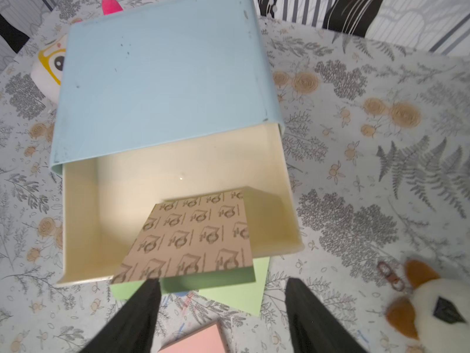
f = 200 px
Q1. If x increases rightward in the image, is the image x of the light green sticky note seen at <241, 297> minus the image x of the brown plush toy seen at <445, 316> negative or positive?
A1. Negative

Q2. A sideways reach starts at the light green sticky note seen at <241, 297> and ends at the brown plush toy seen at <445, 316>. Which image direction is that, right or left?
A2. Right

